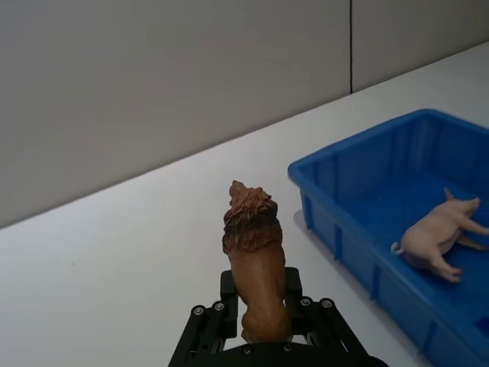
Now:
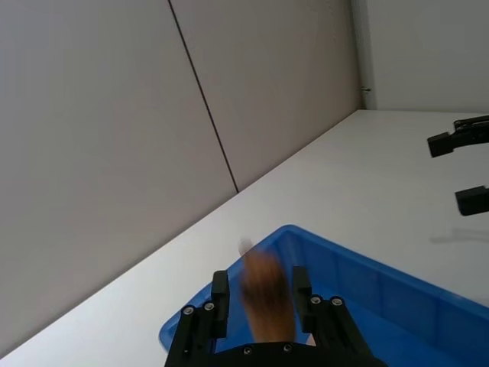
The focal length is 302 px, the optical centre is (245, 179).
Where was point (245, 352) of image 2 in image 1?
on the gripper
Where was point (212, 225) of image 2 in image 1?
[324, 114]
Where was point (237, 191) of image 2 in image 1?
[350, 92]
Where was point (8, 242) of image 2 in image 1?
[149, 75]
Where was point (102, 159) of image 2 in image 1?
[240, 16]
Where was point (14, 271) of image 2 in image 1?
[150, 105]
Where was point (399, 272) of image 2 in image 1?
out of view
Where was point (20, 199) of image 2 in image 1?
[165, 36]
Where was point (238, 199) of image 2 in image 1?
[353, 97]
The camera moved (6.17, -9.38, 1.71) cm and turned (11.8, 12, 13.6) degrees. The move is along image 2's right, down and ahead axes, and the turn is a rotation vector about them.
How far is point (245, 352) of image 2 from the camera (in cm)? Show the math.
Match in image 1: it moves with the camera, so can't triangulate
Estimated depth: about 12.6 cm
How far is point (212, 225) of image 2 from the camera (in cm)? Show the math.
Match in image 1: (324, 114)
Lens distortion: small
Without the rotation = (324, 114) rotated by (-11.8, -12, -13.6) degrees = (249, 169)
Shift in y = 169 - 225 = -56 px
Pixels from centre = 169 - 179 = -10 px
Depth = (focal length * move down - pixels from centre * move ahead) / shift = (302 * (-9.38) - (-10) * 1.71) / (-56) = (-2832.76 - (-17.1)) / (-56) = -2815.66 / (-56) = 50.3 cm
